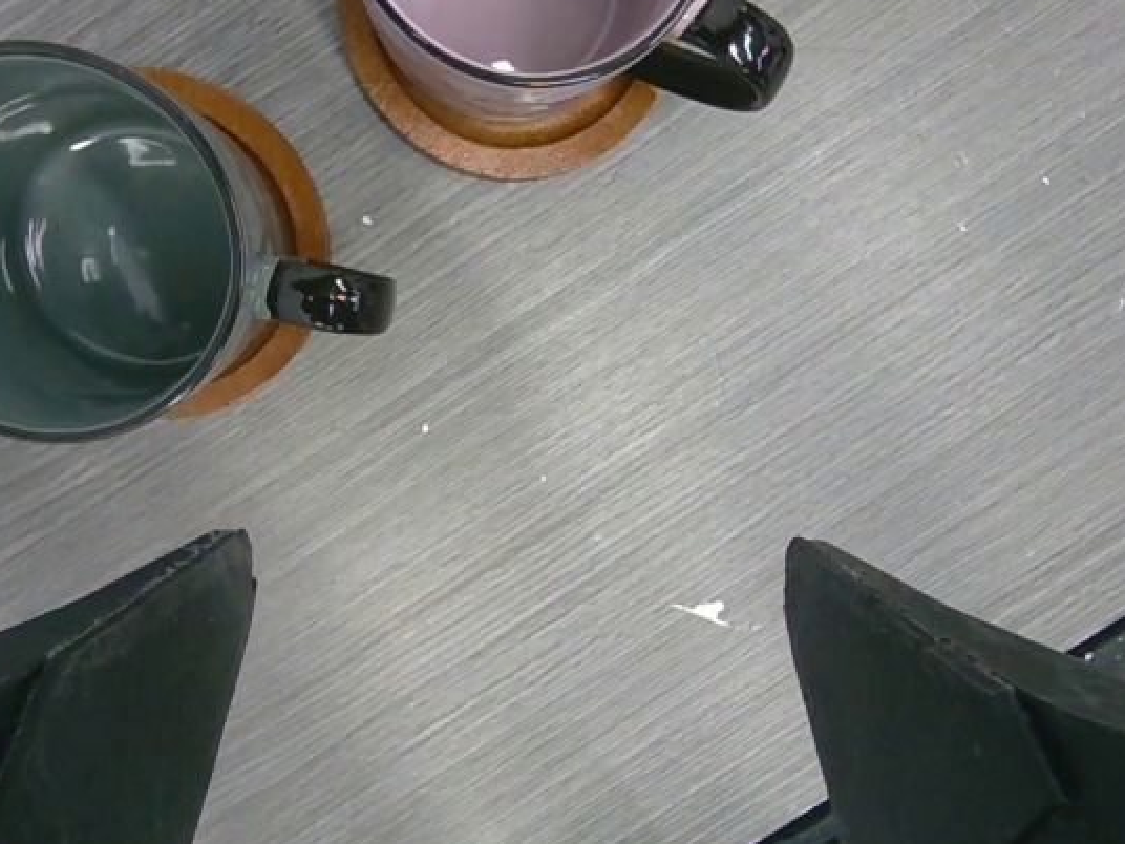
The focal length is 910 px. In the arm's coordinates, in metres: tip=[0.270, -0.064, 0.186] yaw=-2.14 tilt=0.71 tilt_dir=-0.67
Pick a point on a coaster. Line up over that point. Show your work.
Coaster: pixel (508, 152)
Where the gripper would land: (478, 412)
Gap right in the picture ≈ 0.009 m
Gap up in the picture ≈ 0.086 m
Picture right, in the arm's axes = (cos(yaw), sin(yaw)) = (cos(-2.14), sin(-2.14)) = (-0.539, -0.842)
Picture up, in the arm's axes = (-sin(yaw), cos(yaw)) = (0.842, -0.539)
Move = gap right × picture right + gap up × picture up = 0.009 × (-0.539, -0.842) + 0.086 × (0.842, -0.539) = (0.068, -0.054) m
Target = tip + move = (0.270, -0.064) + (0.068, -0.054) = (0.338, -0.118) m
Distance to move = √(0.068² + (-0.054)²) = 0.087 m
Lined up before the move (within 0.02 m)? 0.087 ≥ 0.02, so no
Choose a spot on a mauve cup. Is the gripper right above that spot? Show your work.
Mauve cup: pixel (515, 15)
Where the gripper would land: (478, 412)
Gap right in the picture ≈ 0.012 m
Gap up in the picture ≈ 0.128 m
Picture right, in the arm's axes = (cos(yaw), sin(yaw)) = (cos(-2.14), sin(-2.14)) = (-0.539, -0.842)
Picture up, in the arm's axes = (-sin(yaw), cos(yaw)) = (0.842, -0.539)
Move = gap right × picture right + gap up × picture up = 0.012 × (-0.539, -0.842) + 0.128 × (0.842, -0.539) = (0.101, -0.079) m
Target = tip + move = (0.270, -0.064) + (0.101, -0.079) = (0.371, -0.143) m
Distance to move = √(0.101² + (-0.079)²) = 0.128 m
Lined up (within 0.02 m)? 0.128 ≥ 0.02, so no
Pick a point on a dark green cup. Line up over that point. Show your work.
Dark green cup: pixel (64, 267)
Where the gripper would land: (478, 412)
Gap right in the picture ≈ -0.130 m
Gap up in the picture ≈ 0.050 m
Picture right, in the arm's axes = (cos(yaw), sin(yaw)) = (cos(-2.14), sin(-2.14)) = (-0.539, -0.842)
Picture up, in the arm's axes = (-sin(yaw), cos(yaw)) = (0.842, -0.539)
Move = gap right × picture right + gap up × picture up = -0.130 × (-0.539, -0.842) + 0.050 × (0.842, -0.539) = (0.112, 0.083) m
Target = tip + move = (0.270, -0.064) + (0.112, 0.083) = (0.382, 0.019) m
Distance to move = √(0.112² + 0.083²) = 0.139 m
Lined up before the move (within 0.02 m)? 0.139 ≥ 0.02, so no
